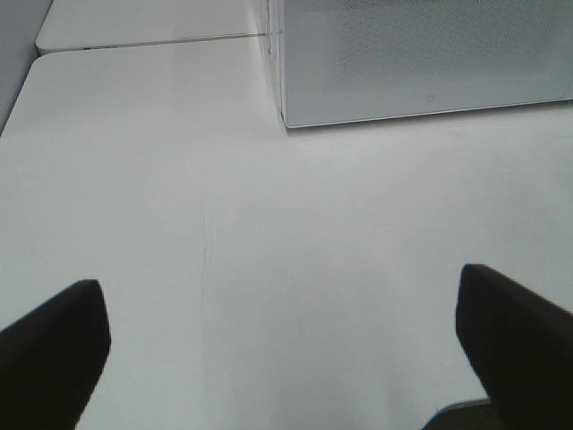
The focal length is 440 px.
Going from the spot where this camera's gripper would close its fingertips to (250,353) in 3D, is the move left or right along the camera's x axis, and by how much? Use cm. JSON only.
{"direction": "left", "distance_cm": 2.8}

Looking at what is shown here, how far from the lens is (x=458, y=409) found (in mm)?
322

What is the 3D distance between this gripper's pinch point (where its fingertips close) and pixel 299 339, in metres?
0.261

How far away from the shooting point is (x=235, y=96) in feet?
1.964

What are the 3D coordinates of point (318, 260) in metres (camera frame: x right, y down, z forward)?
(0.032, 0.061, 0.418)

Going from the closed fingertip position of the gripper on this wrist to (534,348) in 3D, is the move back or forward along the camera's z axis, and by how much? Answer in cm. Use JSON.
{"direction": "back", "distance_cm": 3.1}

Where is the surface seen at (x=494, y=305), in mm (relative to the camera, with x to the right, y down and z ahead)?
(48, 25, 103)

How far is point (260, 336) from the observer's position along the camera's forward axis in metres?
0.369

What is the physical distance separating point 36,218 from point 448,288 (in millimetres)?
415

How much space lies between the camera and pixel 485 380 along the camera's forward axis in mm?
110

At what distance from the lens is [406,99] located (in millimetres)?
522

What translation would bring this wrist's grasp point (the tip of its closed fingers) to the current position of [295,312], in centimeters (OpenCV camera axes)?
(1.0, 6.9, 26.2)

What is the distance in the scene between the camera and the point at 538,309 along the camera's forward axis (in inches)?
3.64

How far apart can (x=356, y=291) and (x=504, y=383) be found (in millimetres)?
296

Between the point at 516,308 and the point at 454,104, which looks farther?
the point at 454,104

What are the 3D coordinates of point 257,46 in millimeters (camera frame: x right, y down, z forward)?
(-42, -231, 685)

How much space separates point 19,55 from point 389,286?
62.9 cm

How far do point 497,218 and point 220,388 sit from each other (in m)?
0.306

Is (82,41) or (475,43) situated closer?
(475,43)

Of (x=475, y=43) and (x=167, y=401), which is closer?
(x=167, y=401)

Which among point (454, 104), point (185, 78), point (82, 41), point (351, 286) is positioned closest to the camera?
point (351, 286)

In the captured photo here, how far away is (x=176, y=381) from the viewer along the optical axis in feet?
1.139

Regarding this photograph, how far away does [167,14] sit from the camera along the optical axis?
770 millimetres

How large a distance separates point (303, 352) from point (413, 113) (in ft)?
1.054

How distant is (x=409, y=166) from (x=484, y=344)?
1.325 ft

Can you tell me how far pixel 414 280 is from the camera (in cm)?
39.9

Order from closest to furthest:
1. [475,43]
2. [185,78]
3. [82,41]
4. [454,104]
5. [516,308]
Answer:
[516,308] → [475,43] → [454,104] → [185,78] → [82,41]
